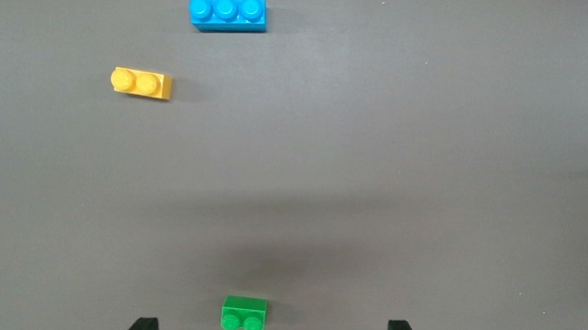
Where should a robot be, left or right of the yellow block at x=142, y=84, to push it away from the side edge of the picture it's nearest?
[A] left [B] right
A

Someone named the side of the yellow block at x=142, y=84 that the green brick at x=245, y=314 is on and got it right. Which side did they name, right or left?
[A] right [B] left
A

Suppose the image is a map with north at the top. Is the yellow block at x=142, y=84 north of the green brick at x=245, y=314?
[A] no [B] yes
B

